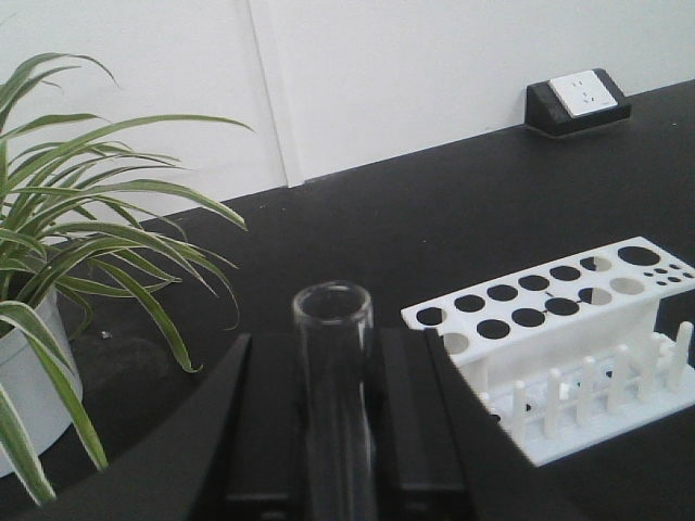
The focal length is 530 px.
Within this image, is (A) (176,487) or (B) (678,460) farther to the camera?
(B) (678,460)

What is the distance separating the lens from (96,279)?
70.4 cm

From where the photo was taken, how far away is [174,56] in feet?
2.476

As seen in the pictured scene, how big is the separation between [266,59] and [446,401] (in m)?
0.768

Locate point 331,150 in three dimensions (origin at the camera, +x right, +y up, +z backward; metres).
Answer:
(-0.011, 0.145, -0.891)

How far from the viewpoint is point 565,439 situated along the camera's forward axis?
40.6 centimetres

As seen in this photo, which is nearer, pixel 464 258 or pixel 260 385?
pixel 260 385

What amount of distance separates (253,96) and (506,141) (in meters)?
0.431

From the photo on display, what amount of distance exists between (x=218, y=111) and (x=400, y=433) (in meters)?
0.779

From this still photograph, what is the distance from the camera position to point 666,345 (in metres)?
0.459

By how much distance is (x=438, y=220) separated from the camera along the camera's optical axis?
0.721m

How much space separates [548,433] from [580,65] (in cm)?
76.1

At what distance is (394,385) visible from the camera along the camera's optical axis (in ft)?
0.311

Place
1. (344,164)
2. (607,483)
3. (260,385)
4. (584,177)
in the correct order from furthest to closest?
(344,164) > (584,177) > (607,483) > (260,385)

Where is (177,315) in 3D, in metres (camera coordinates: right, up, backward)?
(-0.186, -0.091, -0.621)

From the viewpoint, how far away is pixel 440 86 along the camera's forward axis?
896 mm

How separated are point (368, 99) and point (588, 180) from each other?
1.154 feet

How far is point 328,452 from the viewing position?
0.102 metres

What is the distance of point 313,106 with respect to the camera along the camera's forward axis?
0.848m

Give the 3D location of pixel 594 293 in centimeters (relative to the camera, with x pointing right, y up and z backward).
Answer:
(19.6, -4.3, -41.5)

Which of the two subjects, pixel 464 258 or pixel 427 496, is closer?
pixel 427 496

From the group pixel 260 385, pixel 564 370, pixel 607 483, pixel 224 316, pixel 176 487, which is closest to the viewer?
pixel 176 487

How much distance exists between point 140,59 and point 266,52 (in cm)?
17.5
